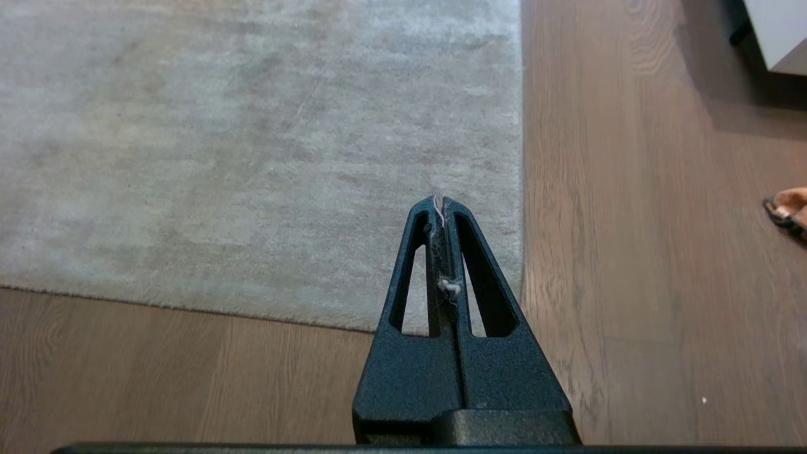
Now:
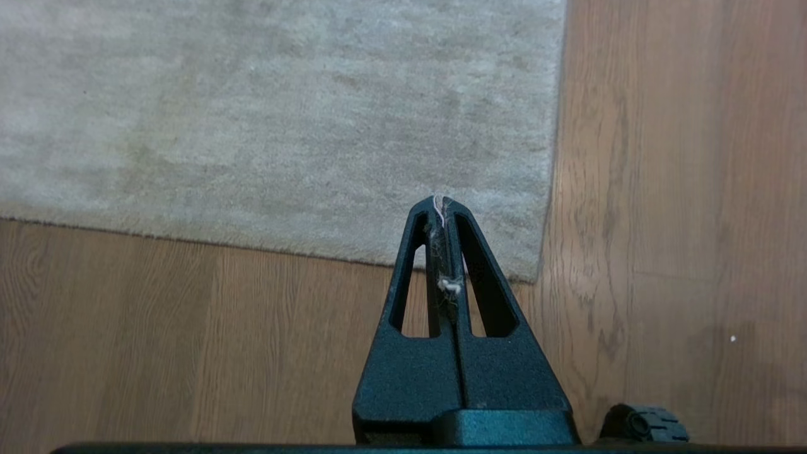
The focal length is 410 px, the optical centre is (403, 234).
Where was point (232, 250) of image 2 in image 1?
[241, 320]
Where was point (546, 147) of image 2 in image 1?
[516, 231]
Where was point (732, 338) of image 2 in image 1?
[704, 399]
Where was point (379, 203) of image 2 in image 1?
[376, 277]
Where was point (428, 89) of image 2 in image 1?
[416, 186]
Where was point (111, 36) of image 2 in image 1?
[158, 145]
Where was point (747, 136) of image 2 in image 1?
[681, 222]
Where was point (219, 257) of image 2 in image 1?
[228, 326]
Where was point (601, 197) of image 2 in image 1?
[567, 271]
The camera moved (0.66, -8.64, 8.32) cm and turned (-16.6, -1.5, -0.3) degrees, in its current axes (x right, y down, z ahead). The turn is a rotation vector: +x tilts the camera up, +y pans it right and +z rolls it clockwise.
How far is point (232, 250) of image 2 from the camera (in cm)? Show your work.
Match in image 1: (241, 320)
Lens distortion: small
With the camera's turn undone = (241, 320) rotated by (16.6, 1.5, 0.3) degrees = (256, 199)
Disparity in y = 199 - 250 = -51 px
Pixels from centre = 199 - 234 = -35 px
Depth = (focal length × move down - pixels from centre × move ahead) / disparity = (410 × (-8.64) - (-35) × 8.32) / (-51) = (-3542.4 - (-291.2)) / (-51) = -3251.2 / (-51) = 63.7 cm
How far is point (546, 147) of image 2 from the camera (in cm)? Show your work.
Match in image 1: (516, 231)
Lens distortion: small
With the camera's turn undone = (516, 231) rotated by (16.6, 1.5, 0.3) degrees = (534, 109)
Disparity in y = 109 - 147 = -38 px
Pixels from centre = 109 - 234 = -125 px
Depth = (focal length × move down - pixels from centre × move ahead) / disparity = (410 × (-8.64) - (-125) × 8.32) / (-38) = (-3542.4 - (-1040)) / (-38) = -2502.4 / (-38) = 65.9 cm
